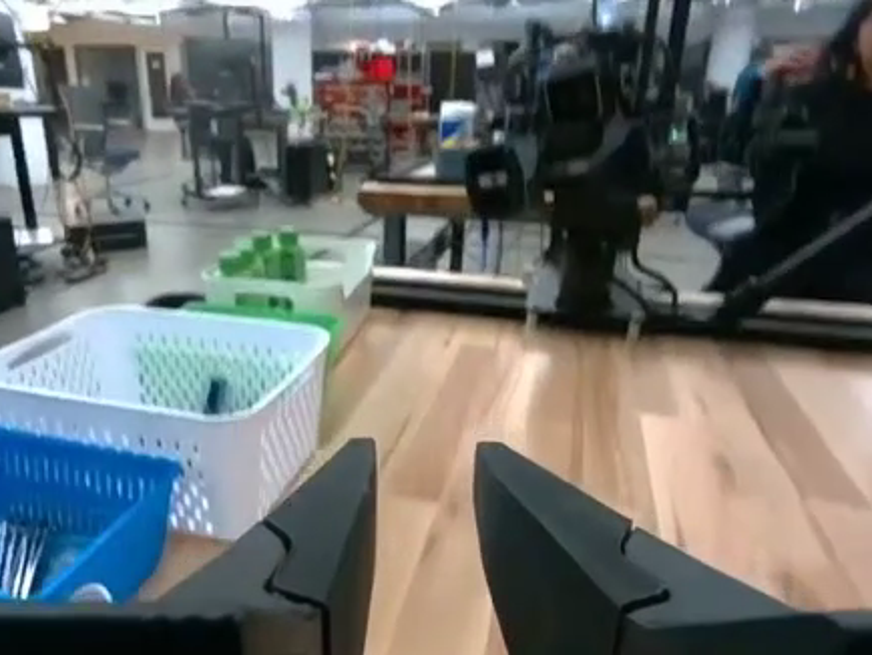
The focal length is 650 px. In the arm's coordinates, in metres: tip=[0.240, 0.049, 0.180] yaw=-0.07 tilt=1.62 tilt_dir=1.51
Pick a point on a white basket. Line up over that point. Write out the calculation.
White basket: pixel (97, 382)
Where the gripper would land: below the image
Error right in the image ≈ -0.217 m
Error up in the image ≈ 0.374 m
Image right, in the arm's axes = (cos(yaw), sin(yaw)) = (cos(-0.07), sin(-0.07)) = (0.998, -0.070)
Image up, in the arm's axes = (-sin(yaw), cos(yaw)) = (0.070, 0.998)
Move = error right × image right + error up × image up = -0.217 × (0.998, -0.070) + 0.374 × (0.070, 0.998) = (-0.190, 0.388) m
New position = tip + move = (0.240, 0.049) + (-0.190, 0.388) = (0.050, 0.437) m
Distance to move = √((-0.190)² + 0.388²) = 0.432 m
Lined up before moving (within 0.02 m)? 0.432 ≥ 0.02, so no
